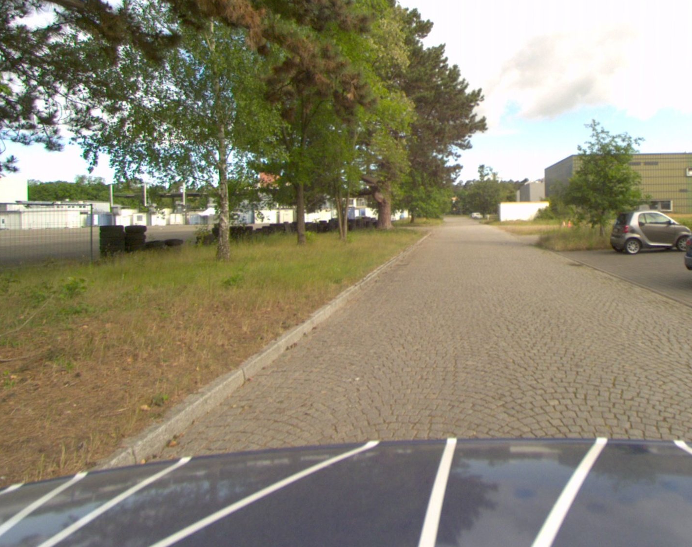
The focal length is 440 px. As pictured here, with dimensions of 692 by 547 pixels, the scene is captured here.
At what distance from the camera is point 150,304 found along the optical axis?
7.97 metres

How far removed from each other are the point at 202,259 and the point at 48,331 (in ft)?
30.6

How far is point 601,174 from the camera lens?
1674 centimetres

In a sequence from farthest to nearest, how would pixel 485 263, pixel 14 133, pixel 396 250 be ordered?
pixel 396 250 > pixel 485 263 > pixel 14 133

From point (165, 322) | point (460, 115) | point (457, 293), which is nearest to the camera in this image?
point (165, 322)

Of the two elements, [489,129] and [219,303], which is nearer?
[219,303]

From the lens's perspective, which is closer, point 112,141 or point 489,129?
point 112,141

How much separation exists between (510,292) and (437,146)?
1411cm

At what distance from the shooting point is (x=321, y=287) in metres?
9.04

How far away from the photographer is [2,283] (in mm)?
9569

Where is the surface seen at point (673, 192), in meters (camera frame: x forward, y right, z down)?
(58.78, 51.31, -12.02)

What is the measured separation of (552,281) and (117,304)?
28.3 ft

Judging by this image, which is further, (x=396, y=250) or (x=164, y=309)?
(x=396, y=250)

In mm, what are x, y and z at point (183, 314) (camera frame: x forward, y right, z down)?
(7096, -2120, 530)

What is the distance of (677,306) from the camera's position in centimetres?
699

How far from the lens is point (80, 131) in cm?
1037

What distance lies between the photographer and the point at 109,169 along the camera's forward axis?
465 inches

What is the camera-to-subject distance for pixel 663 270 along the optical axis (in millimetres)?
10745

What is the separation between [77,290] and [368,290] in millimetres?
5306

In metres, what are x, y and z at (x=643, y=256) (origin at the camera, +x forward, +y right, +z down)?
(13.93, 10.67, -0.48)

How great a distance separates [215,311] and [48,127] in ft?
18.3

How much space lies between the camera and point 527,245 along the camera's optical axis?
67.8 ft

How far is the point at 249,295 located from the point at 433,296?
3442mm
